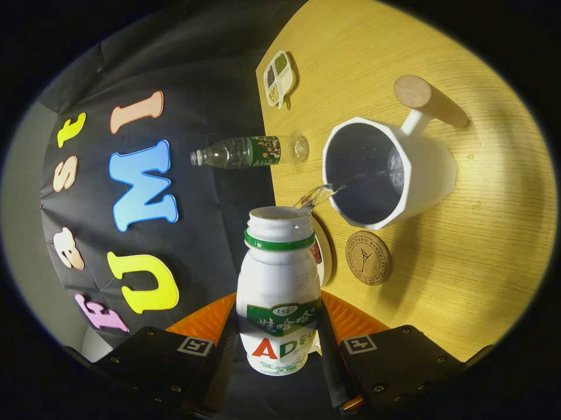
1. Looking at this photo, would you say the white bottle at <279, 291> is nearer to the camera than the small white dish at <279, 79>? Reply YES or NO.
YES
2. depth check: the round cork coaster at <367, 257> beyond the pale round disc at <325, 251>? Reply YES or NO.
NO
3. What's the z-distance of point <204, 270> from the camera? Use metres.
0.652m
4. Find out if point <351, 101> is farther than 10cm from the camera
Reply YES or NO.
YES
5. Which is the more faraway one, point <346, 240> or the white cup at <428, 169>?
point <346, 240>
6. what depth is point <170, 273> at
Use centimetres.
61.1cm
